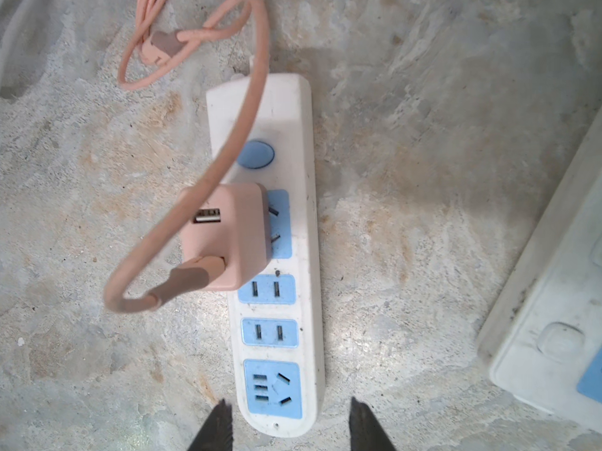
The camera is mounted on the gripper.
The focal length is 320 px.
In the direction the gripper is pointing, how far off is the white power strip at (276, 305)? 8 cm
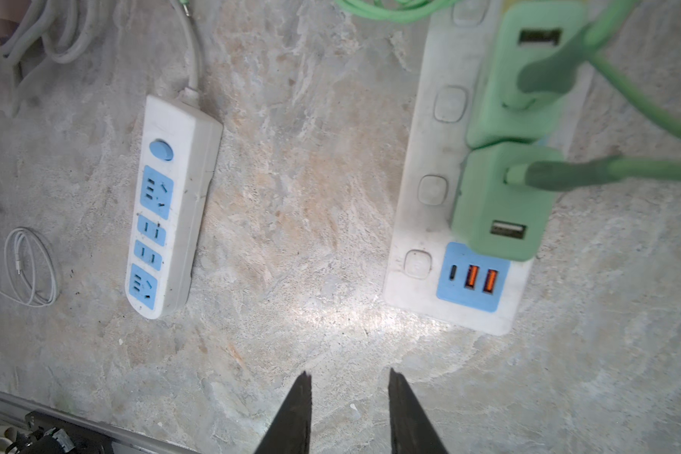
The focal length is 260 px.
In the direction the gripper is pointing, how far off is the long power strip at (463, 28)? 10 cm
